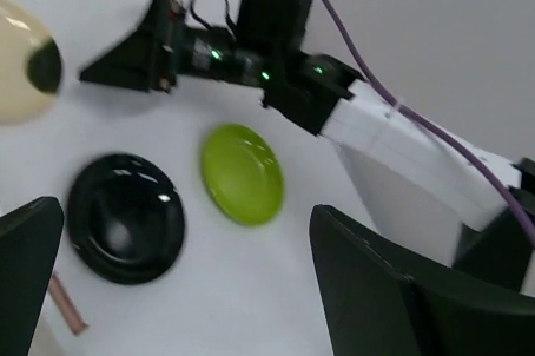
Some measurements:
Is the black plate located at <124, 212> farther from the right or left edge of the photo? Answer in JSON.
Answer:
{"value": "right"}
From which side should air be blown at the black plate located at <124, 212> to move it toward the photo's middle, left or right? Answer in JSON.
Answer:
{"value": "left"}
